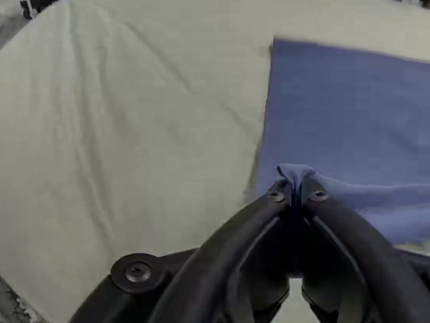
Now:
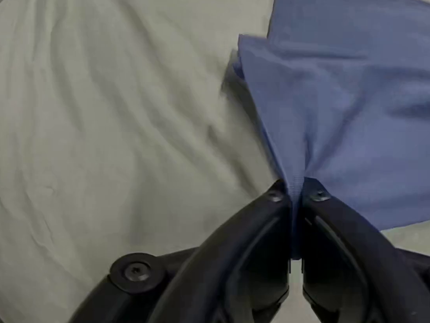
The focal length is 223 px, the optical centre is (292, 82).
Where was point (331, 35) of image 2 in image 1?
[310, 88]
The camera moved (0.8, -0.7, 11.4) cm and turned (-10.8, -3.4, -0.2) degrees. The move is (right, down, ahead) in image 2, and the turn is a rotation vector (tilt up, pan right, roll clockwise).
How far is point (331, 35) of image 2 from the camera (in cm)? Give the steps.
In image 1: (310, 88)
Lens distortion: small
With the camera's turn undone = (310, 88) rotated by (10.8, 3.4, 0.2) degrees = (324, 46)
Parallax in y = 46 - 35 = 11 px
Pixels from centre = 46 - 82 = -36 px
Depth = (focal length * move down - pixels from centre * move ahead) / parallax = (223 * (-0.7) - (-36) * 11.4) / 11 = (-156.1 - (-410.4)) / 11 = 254.3 / 11 = 23.1 cm
